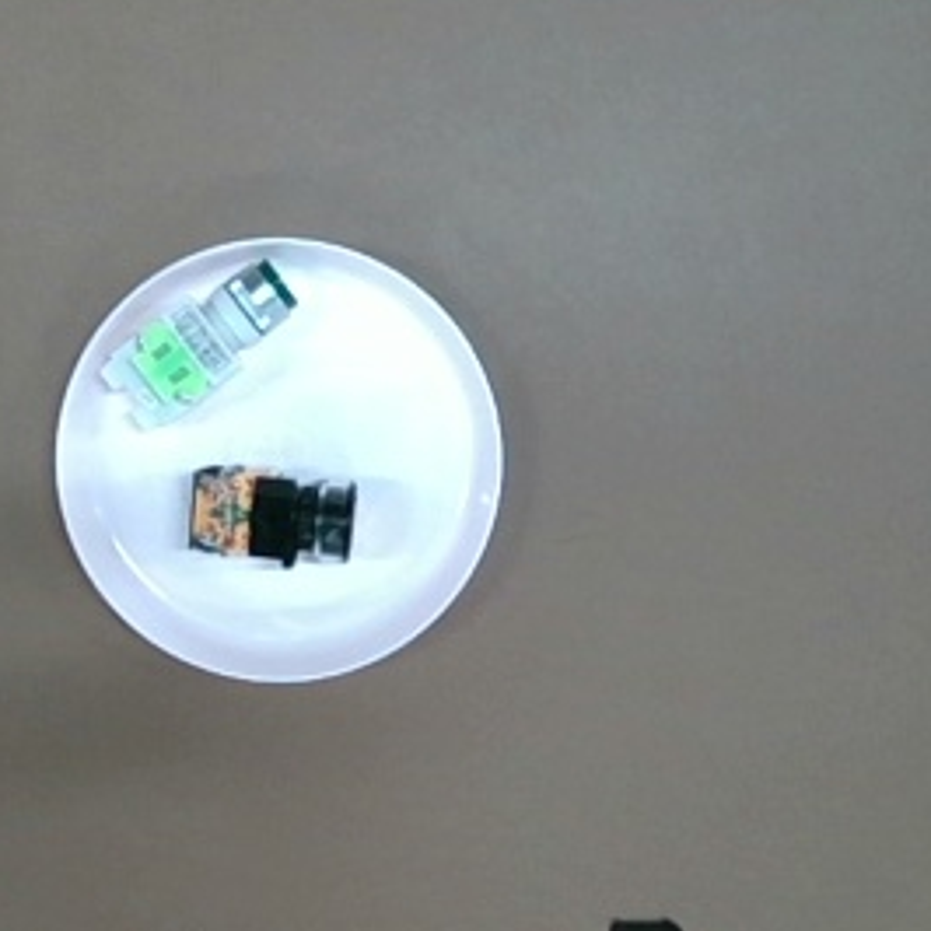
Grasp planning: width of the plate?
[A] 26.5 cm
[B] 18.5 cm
[B] 18.5 cm
